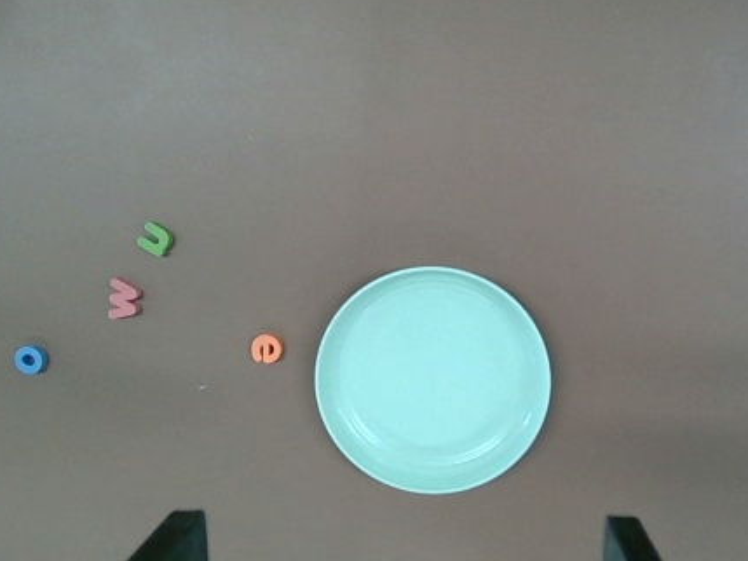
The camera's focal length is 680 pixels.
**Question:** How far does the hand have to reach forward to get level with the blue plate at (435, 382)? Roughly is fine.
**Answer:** 42 centimeters.

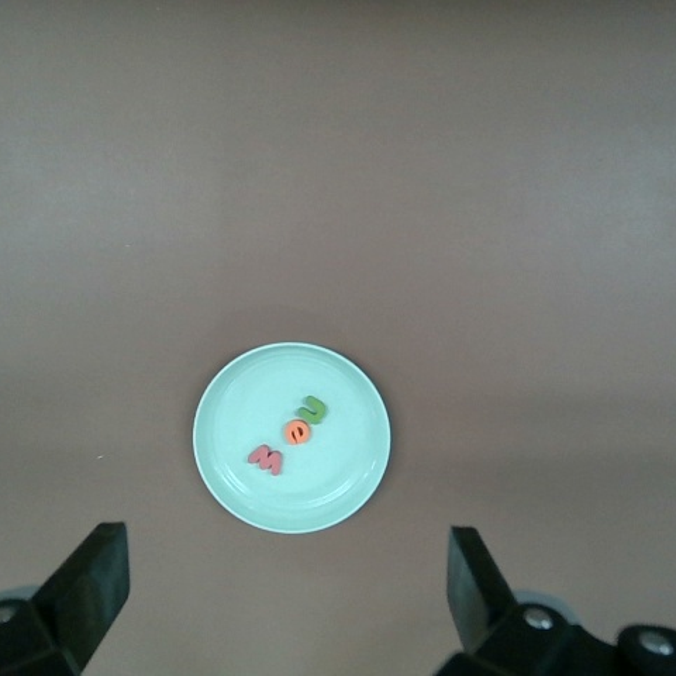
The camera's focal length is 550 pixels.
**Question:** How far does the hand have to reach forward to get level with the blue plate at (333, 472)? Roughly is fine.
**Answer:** 40 centimeters.

